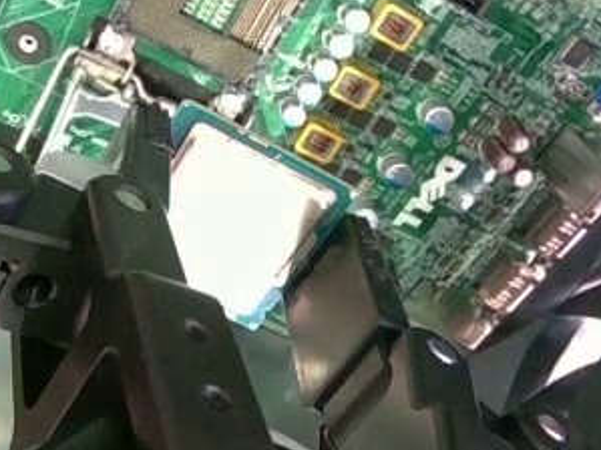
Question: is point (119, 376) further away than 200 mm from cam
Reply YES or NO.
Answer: NO.

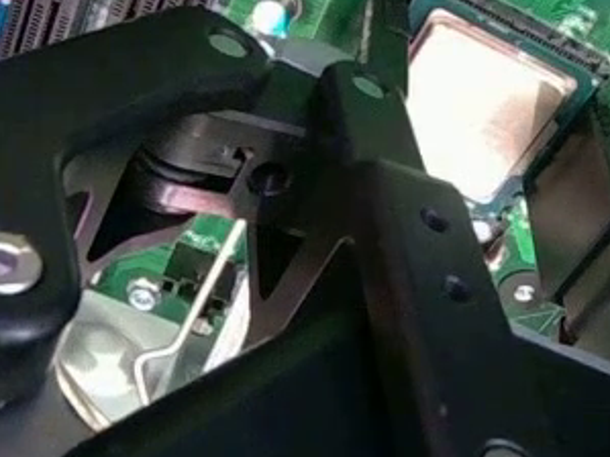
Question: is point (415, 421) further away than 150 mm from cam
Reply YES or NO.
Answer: NO.

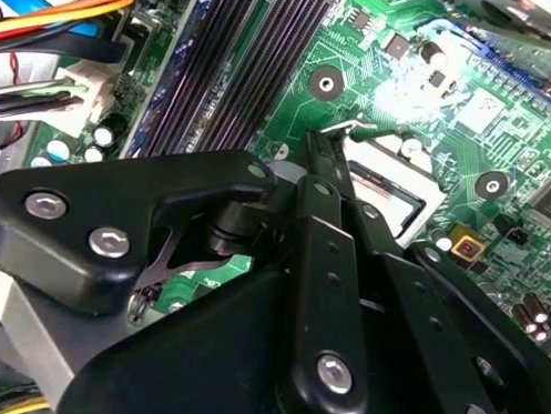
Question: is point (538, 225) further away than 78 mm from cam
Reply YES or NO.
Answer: YES.

